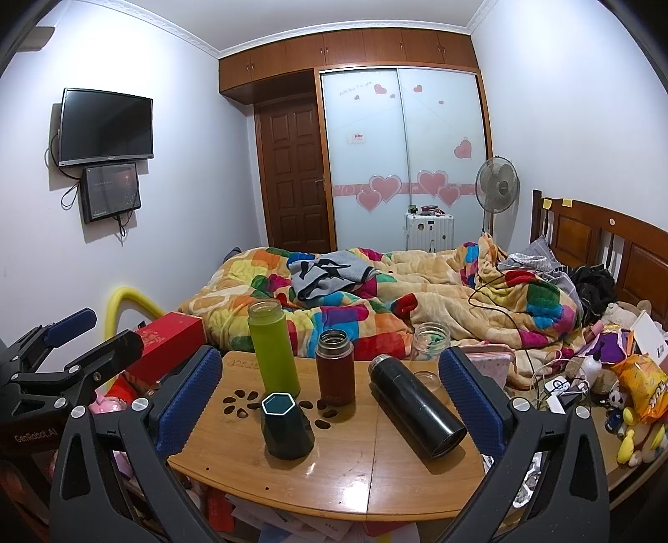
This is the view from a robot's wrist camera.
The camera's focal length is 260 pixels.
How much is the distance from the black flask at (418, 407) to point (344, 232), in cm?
Approx. 218.9 centimetres
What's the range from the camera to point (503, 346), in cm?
Approx. 54.4 centimetres
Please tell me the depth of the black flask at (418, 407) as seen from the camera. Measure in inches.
Approx. 12.5 inches
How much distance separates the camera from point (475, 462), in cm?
Approx. 25.3 centimetres
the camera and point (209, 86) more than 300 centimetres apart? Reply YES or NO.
NO
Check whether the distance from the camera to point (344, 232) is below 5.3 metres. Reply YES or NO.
YES
